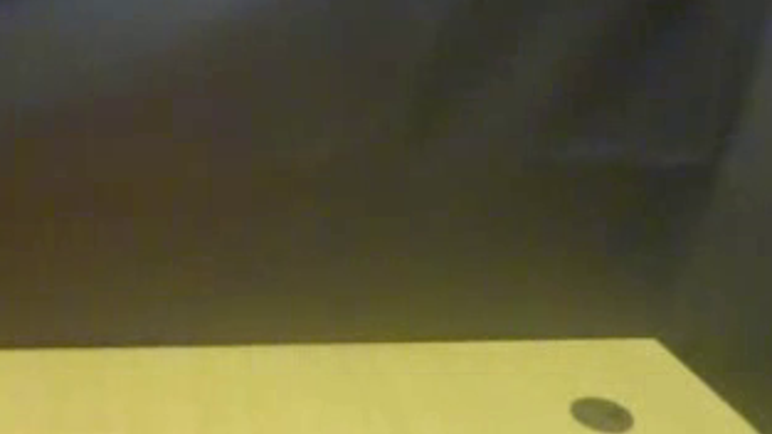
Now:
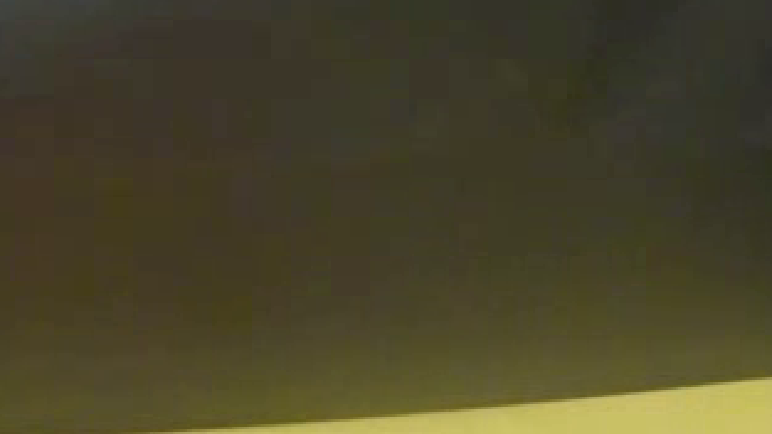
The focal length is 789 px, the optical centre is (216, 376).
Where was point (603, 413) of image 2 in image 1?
[460, 347]
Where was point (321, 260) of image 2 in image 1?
[260, 232]
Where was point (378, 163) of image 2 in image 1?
[294, 173]
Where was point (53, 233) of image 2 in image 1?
[98, 208]
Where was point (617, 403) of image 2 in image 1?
[474, 343]
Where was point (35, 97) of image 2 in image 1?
[94, 127]
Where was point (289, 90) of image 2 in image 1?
[241, 128]
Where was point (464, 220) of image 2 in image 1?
[350, 209]
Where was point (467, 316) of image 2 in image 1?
[356, 273]
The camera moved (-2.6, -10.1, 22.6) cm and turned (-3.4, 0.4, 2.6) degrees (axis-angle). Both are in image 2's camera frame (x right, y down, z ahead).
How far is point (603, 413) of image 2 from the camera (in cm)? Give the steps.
In image 1: (460, 347)
Lens distortion: too large to triangulate
Depth by eye ≈ 43.4 cm
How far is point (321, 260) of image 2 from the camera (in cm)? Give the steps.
In image 1: (260, 232)
Lens distortion: too large to triangulate
Depth by eye ≈ 37.0 cm
